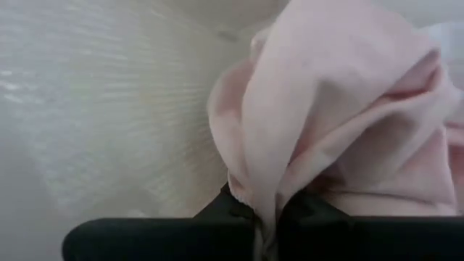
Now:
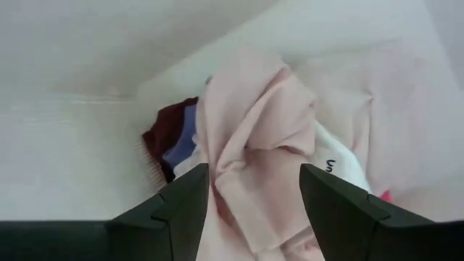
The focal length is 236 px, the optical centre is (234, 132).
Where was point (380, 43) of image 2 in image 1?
out of view
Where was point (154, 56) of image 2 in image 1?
out of view
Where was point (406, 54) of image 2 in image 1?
out of view
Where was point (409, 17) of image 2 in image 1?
out of view
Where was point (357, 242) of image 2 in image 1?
on the gripper
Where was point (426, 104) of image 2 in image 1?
out of view
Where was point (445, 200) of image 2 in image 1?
out of view
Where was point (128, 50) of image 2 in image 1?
out of view
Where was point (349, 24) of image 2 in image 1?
out of view
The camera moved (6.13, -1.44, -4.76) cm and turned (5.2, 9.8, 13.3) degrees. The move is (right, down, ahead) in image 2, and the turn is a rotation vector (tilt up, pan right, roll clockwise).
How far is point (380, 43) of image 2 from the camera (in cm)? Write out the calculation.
In image 1: out of view, so can't triangulate
Estimated depth ~ 23.8 cm
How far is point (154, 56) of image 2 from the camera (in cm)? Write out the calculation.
In image 1: out of view, so can't triangulate
Estimated depth ~ 22.5 cm
